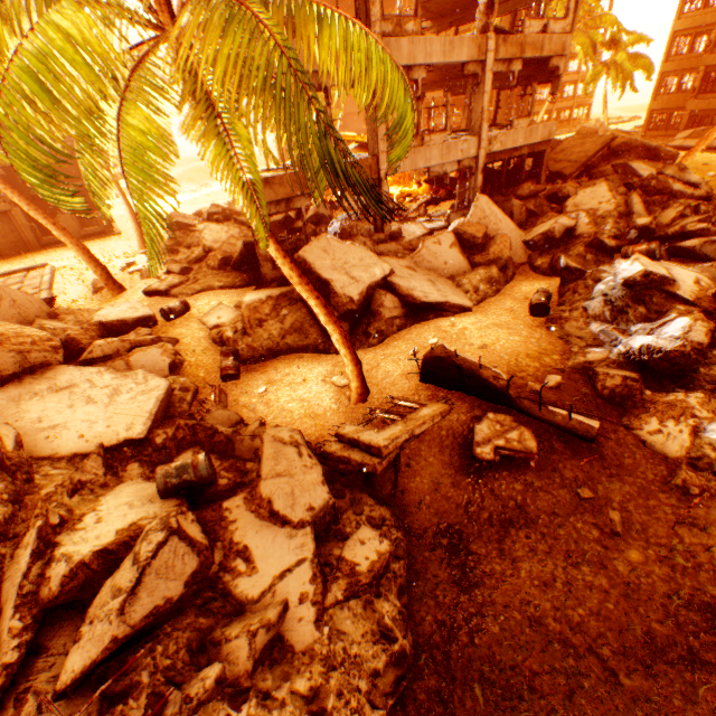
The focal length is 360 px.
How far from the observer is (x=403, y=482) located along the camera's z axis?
22.3 ft

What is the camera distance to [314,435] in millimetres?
7992

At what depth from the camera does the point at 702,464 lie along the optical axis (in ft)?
20.2

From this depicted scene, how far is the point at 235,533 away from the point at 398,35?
1402 centimetres

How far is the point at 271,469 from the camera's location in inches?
235

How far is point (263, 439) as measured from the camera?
624 cm

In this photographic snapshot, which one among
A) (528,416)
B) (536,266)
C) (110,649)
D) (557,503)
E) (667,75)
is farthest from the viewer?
(667,75)

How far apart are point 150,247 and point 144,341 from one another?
6580mm

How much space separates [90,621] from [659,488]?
8.34 m

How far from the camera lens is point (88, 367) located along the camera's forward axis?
8.91m

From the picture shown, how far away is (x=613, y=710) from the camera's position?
409 cm

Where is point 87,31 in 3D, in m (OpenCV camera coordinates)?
(-2.62, -3.17, 3.47)

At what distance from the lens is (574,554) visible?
212 inches

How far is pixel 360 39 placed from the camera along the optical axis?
4711mm

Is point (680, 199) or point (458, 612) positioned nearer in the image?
point (458, 612)

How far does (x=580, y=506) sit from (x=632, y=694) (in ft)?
7.70

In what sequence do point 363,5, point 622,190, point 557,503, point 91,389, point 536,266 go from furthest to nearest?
1. point 622,190
2. point 536,266
3. point 363,5
4. point 91,389
5. point 557,503

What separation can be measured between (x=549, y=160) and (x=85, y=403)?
2346 centimetres

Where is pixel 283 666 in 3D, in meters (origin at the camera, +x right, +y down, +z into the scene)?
(-0.93, 3.85, 4.48)

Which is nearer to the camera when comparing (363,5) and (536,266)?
(363,5)

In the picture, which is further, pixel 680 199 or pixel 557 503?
pixel 680 199

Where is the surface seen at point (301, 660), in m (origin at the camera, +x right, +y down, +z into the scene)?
(-0.71, 3.82, 4.52)

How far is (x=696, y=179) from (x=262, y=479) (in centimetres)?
1900
